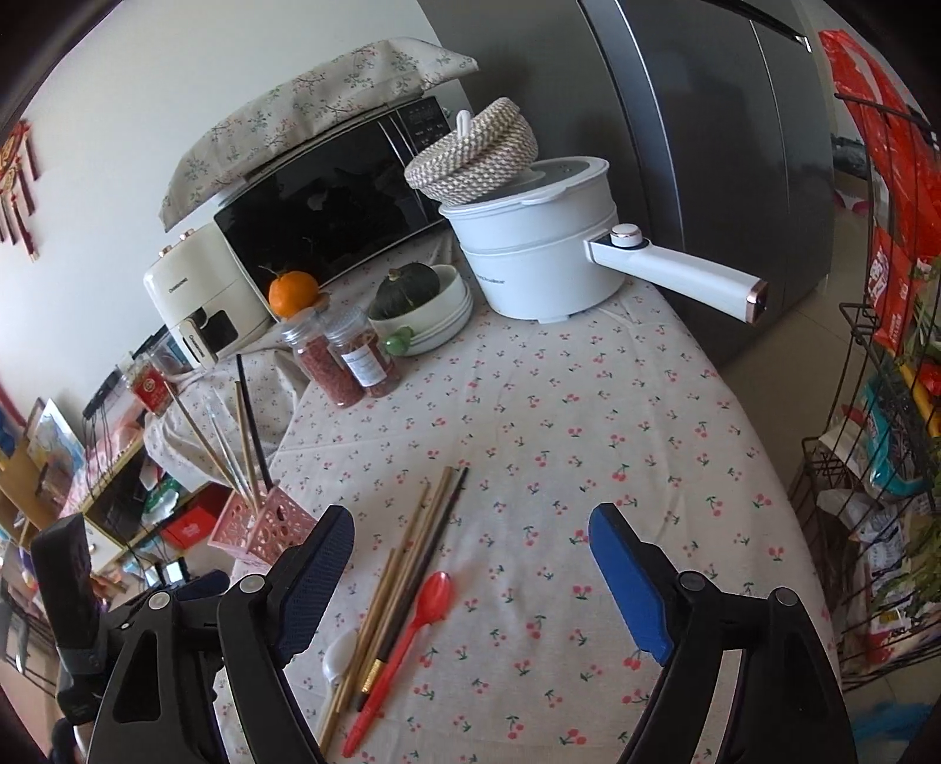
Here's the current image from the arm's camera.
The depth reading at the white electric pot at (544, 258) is 387 mm.
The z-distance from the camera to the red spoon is 261 mm.
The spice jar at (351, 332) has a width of 51 mm.
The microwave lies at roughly 519 mm from the camera.
